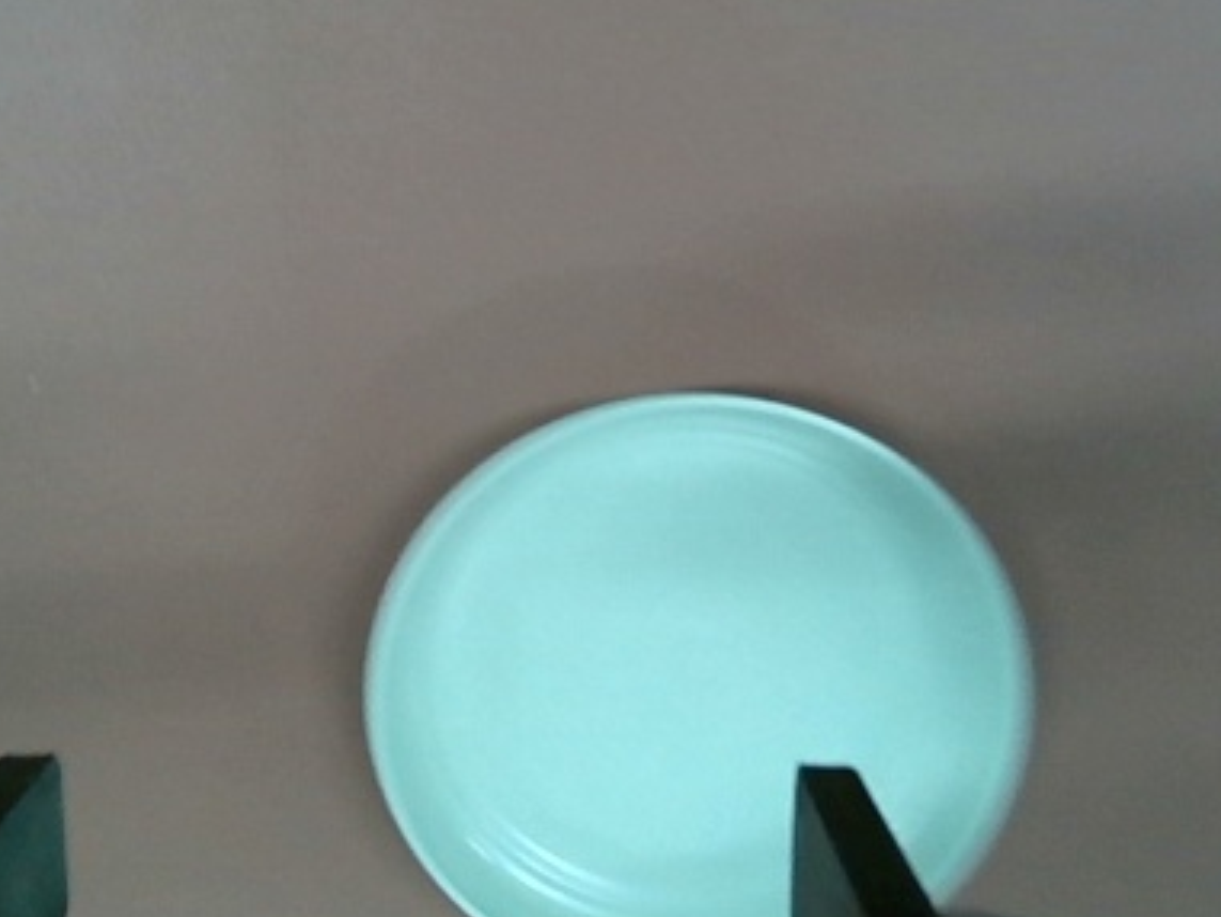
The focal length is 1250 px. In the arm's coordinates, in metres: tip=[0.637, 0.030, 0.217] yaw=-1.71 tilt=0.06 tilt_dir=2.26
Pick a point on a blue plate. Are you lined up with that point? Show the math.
Blue plate: pixel (681, 601)
Where the gripper would land: (508, 418)
Gap right in the image ≈ 0.054 m
Gap up in the image ≈ -0.058 m
Image right, in the arm's axes = (cos(yaw), sin(yaw)) = (cos(-1.71), sin(-1.71)) = (-0.139, -0.990)
Image up, in the arm's axes = (-sin(yaw), cos(yaw)) = (0.990, -0.139)
Move = gap right × image right + gap up × image up = 0.054 × (-0.139, -0.990) + (-0.058) × (0.990, -0.139) = (-0.065, -0.045) m
Target = tip + move = (0.637, 0.030) + (-0.065, -0.045) = (0.572, -0.015) m
Length of the move = √((-0.065)² + (-0.045)²) = 0.079 m
Lined up (within 0.02 m)? 0.079 ≥ 0.02, so no
